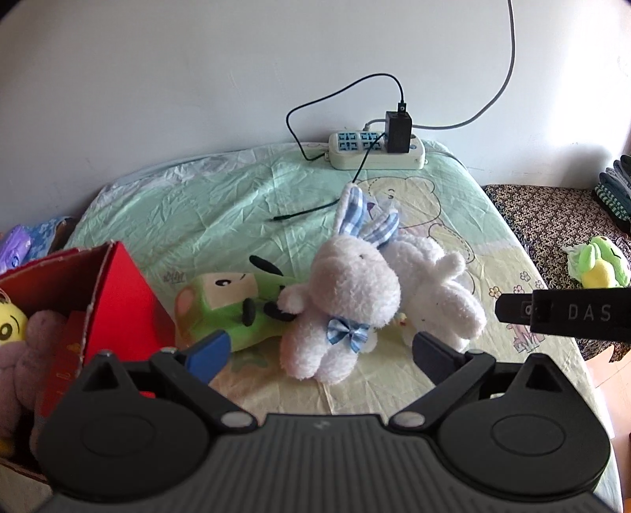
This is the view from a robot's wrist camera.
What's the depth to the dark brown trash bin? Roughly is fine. Dark brown trash bin not found.
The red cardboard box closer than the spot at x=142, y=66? Yes.
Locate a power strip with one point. x=377, y=152
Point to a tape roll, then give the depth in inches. No tape roll in this image.
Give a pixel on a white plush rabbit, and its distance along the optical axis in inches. x=347, y=304, 8 in
